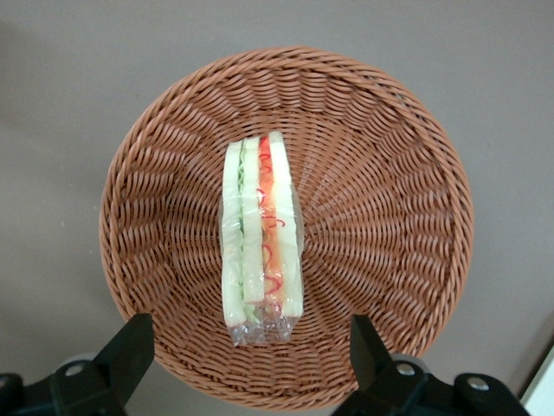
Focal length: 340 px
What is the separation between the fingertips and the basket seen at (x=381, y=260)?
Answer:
7 in.
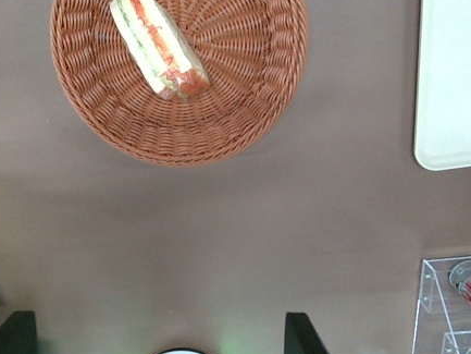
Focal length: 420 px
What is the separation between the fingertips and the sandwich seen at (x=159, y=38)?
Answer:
13 in.
